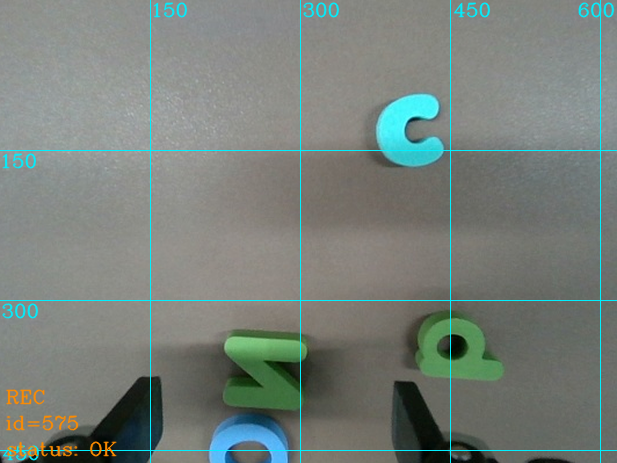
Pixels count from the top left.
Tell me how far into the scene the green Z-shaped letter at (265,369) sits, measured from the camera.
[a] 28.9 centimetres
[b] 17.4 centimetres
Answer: b
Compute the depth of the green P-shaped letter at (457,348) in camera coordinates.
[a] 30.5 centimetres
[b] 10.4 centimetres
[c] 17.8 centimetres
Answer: c
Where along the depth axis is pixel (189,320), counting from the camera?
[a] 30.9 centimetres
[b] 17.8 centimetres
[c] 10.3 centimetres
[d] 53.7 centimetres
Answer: b
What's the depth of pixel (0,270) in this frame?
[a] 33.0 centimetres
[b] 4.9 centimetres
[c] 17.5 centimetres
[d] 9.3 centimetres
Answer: c
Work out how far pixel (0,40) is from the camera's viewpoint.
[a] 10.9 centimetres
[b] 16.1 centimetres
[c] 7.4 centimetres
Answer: b
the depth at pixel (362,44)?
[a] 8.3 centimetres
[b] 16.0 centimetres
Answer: b
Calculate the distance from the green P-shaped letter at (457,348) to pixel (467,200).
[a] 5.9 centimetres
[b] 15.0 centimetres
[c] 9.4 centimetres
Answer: a
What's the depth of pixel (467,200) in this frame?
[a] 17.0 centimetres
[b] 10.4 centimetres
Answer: a
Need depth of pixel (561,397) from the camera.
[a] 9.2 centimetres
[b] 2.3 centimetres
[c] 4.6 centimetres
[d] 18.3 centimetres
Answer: d
